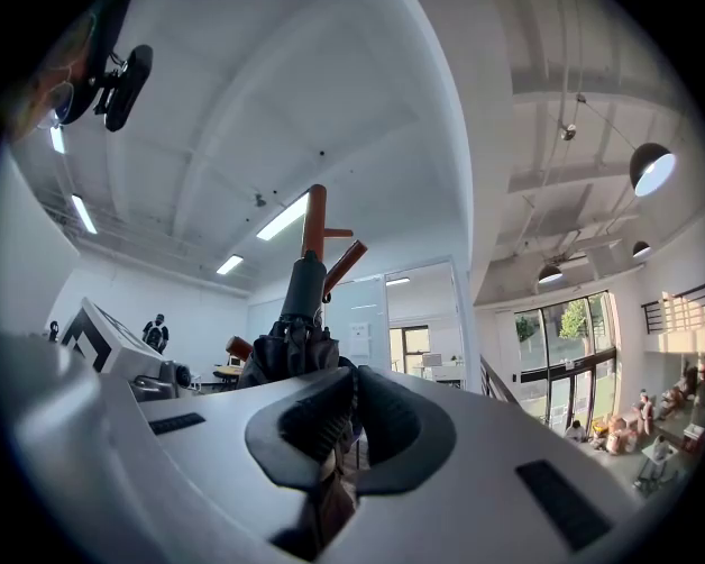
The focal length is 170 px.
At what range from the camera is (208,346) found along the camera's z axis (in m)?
3.869

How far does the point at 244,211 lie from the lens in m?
3.017

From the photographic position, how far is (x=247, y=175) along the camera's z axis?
2.263m

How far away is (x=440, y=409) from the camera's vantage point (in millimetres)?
53

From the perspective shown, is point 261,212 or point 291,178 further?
point 261,212

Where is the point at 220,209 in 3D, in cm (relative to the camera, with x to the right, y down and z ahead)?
(-271.8, -148.6, 284.3)

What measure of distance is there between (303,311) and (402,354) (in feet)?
17.001

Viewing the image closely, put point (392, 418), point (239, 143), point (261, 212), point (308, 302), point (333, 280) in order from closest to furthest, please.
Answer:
1. point (392, 418)
2. point (308, 302)
3. point (333, 280)
4. point (239, 143)
5. point (261, 212)

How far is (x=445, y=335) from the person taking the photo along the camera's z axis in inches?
149.64

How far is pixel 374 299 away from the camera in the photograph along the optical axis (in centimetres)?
255.4

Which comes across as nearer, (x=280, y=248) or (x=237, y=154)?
(x=237, y=154)

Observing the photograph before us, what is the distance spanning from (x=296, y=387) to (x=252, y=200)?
3.660 meters

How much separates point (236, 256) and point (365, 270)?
2545 mm

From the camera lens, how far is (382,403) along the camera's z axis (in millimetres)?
77

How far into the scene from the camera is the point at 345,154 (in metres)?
2.063

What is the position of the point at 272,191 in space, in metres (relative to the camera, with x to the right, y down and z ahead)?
(-1.426, -1.599, 2.650)

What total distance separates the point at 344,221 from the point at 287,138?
1.777 m

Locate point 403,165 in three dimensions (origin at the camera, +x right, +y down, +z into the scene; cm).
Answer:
(74.6, -171.3, 215.8)

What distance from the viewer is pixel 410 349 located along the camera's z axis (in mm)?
4567

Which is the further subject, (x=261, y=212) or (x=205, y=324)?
(x=205, y=324)

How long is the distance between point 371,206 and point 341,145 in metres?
1.221

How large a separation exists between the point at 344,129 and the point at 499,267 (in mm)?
4780

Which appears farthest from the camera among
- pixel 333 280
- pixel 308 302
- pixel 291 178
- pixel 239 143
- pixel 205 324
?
pixel 205 324
